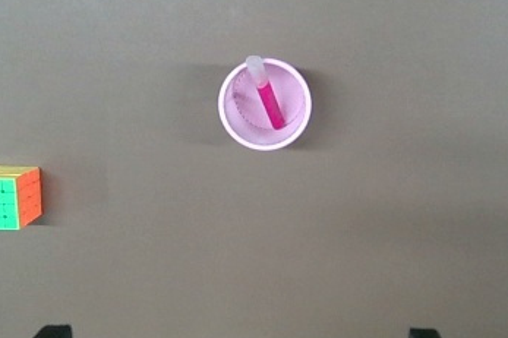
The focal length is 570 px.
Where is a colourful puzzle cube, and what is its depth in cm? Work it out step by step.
Position in the image: (0, 193)
Edges: (2, 166), (2, 228)
Apparent size = 228 - 166 = 62 px
Physical size ≈ 7.2 cm
Depth = focal length * physical size / apparent size = 570 * 7.2 / 62 = 66.2 cm
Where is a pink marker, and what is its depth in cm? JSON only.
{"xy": [254, 63], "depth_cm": 53.3}
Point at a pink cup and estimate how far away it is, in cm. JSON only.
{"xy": [240, 107], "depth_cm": 63.9}
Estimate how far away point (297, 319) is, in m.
0.695
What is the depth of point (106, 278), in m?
0.695
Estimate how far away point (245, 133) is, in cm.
58.4
